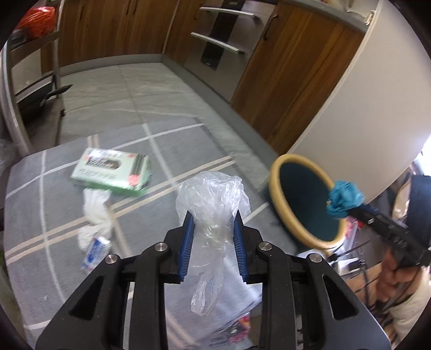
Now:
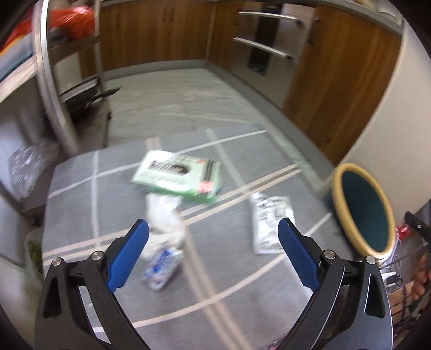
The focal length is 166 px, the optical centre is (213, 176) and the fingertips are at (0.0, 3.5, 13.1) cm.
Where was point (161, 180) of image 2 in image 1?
[95, 175]
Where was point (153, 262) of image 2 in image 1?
[88, 252]
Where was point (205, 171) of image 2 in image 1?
[134, 166]
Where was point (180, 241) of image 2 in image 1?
[110, 231]
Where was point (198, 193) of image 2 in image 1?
[127, 187]
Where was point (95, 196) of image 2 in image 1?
[42, 194]
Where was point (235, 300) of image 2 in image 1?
[166, 288]
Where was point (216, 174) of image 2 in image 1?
[143, 168]
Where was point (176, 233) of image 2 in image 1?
[106, 224]
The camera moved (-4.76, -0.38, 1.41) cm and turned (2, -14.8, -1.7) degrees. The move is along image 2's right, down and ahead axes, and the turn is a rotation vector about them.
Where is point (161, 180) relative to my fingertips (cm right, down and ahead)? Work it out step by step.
Match in image 1: (95, 175)
Lens distortion: too large to triangulate
Depth by eye ≈ 23.9 cm
Right of the camera ≈ -7.8 cm
Down from the camera ≈ 0.6 cm
Offset = (right, down, depth) − fingertips = (-7.8, 0.6, 23.9) − (0.0, 3.5, 13.1) = (-7.8, -2.9, 10.8) cm
Would closing now pinch that exact spot? no
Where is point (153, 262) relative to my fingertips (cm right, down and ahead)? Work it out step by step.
Match in image 1: (88, 252)
Lens distortion: too large to triangulate
Depth by eye ≈ 16.6 cm
Right of the camera ≈ -7.0 cm
Down from the camera ≈ 10.0 cm
Offset = (right, down, depth) − fingertips = (-7.0, 10.0, 16.6) − (0.0, 3.5, 13.1) = (-7.0, 6.5, 3.5) cm
Would closing now pinch that exact spot? no
